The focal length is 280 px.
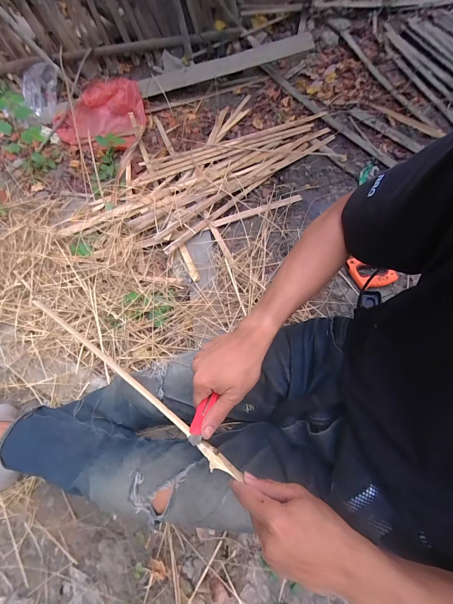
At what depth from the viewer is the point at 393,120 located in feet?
3.519

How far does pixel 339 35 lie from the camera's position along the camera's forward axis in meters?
1.298

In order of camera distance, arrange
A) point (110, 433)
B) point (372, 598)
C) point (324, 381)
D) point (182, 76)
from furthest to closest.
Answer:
point (182, 76)
point (110, 433)
point (324, 381)
point (372, 598)

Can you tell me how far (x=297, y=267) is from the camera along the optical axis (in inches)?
15.68

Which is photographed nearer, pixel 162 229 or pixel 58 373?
pixel 58 373

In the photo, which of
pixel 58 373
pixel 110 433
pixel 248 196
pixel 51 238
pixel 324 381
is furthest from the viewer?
pixel 248 196

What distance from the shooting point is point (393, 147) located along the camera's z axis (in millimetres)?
1028

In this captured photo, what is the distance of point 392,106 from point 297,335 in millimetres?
1152

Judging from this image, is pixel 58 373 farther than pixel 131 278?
No

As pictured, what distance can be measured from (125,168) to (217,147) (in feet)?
1.188

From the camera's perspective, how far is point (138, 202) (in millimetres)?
973

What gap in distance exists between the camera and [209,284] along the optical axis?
0.897 metres

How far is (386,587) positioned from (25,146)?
1665mm

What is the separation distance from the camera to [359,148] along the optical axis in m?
1.041

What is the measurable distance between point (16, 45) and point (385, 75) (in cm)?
154.4

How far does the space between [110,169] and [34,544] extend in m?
1.179

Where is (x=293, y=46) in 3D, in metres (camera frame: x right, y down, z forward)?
(0.290, -1.104, 1.193)

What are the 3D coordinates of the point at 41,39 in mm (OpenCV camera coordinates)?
(-757, -1077, 1133)

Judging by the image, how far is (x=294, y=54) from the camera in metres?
1.199

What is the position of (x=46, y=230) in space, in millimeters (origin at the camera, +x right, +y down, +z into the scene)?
(-581, -229, 892)

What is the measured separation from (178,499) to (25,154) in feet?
4.725

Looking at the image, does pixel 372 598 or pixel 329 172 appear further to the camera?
pixel 329 172

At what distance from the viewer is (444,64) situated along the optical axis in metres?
1.165
